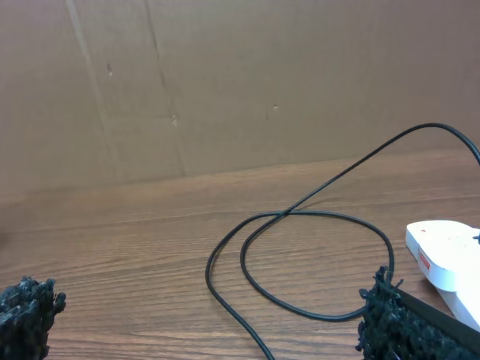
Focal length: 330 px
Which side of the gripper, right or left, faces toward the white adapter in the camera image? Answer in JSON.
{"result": "right"}
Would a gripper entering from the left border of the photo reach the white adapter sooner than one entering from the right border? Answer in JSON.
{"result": "no"}
